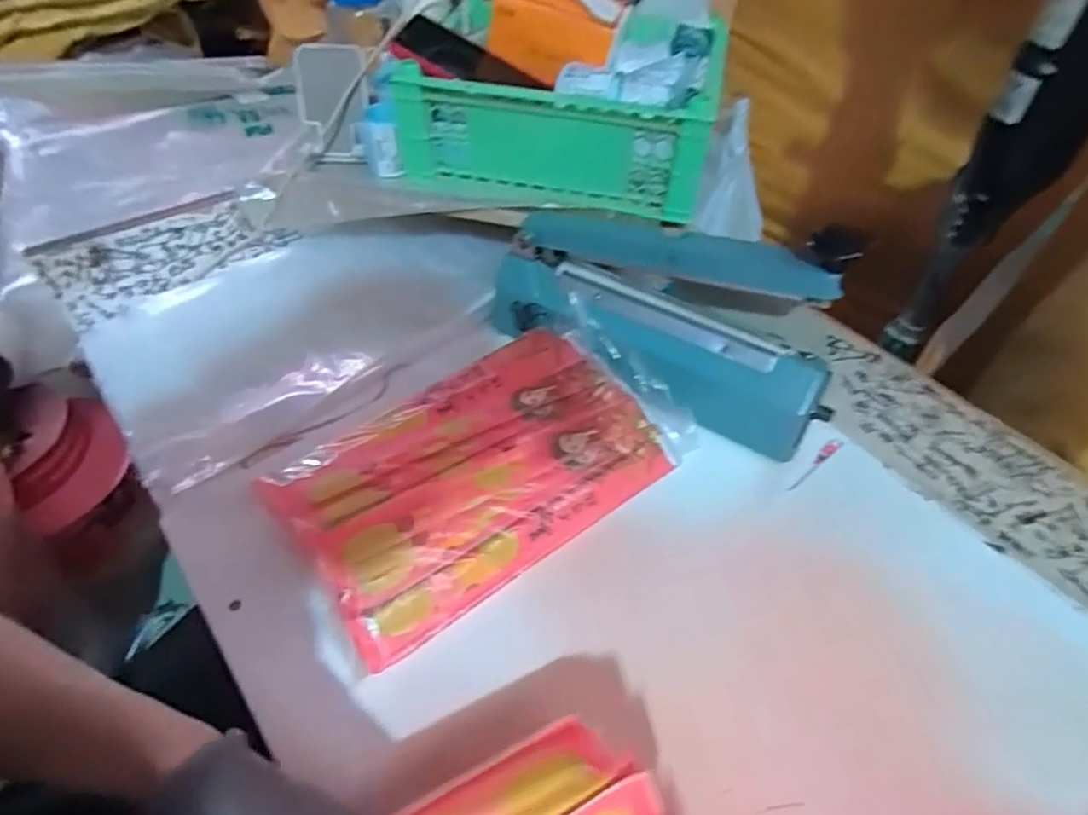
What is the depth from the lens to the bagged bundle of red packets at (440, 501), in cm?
47.4
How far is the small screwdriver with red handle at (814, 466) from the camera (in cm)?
51.9
